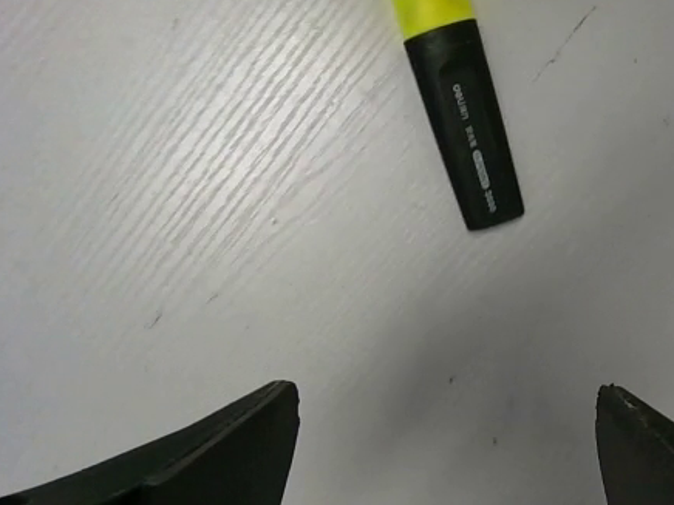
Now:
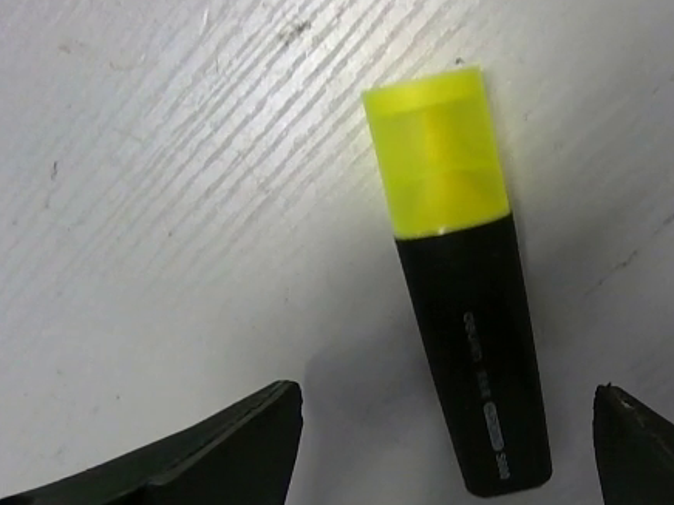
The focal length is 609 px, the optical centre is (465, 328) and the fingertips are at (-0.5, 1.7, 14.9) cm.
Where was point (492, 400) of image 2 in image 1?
[478, 148]
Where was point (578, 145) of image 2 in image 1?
out of view
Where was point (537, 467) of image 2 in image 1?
[512, 199]
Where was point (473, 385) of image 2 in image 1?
[463, 136]
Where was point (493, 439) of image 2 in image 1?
[481, 179]
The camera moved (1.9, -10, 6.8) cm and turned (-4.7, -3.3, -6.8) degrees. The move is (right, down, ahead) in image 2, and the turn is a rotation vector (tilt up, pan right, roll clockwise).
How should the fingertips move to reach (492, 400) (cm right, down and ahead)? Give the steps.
In image 1: (478, 148)
Lens distortion: small
Corrected for the turn = (478, 148) rotated by (4.7, 3.3, 6.8) degrees = (539, 97)
Parallax in y = 97 − 400 = -303 px
Pixels from centre = 97 − 328 = -231 px
Depth = (focal length × move down − pixels from centre × move ahead) ÷ parallax = (609 × (-10) − (-231) × 6.8) ÷ (-303) = (-6090 − (-1570.8)) ÷ (-303) = -4519.2 ÷ (-303) = 14.9 cm
Right of the camera = (x − centre x) × depth ÷ focal length = (492 − 465) × 14.9 ÷ 609 = 0.7 cm
Down from the camera = (y − centre y) × depth ÷ focal length = (400 − 328) × 14.9 ÷ 609 = 1.8 cm
Offset = (right, down, depth) − fingertips = (0.7, 1.8, 14.9) − (-0.5, 1.7, 14.9) = (1.2, 0.1, 0.0) cm
Between the fingers? yes
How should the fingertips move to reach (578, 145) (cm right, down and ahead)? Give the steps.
In image 1: out of view, so can't triangulate
Estimated depth ≈ 14.2 cm
Right of the camera = (x − centre x) × depth ÷ focal length = (578 − 465) × 14.2 ÷ 609 = 2.6 cm
Down from the camera = (y − centre y) × depth ÷ focal length = (145 − 328) × 14.2 ÷ 609 = -4.3 cm
Offset = (right, down, depth) − fingertips = (2.6, -4.3, 14.2) − (-0.5, 1.7, 14.9) = (3.1, -6.0, -0.7) cm
Between the fingers? no
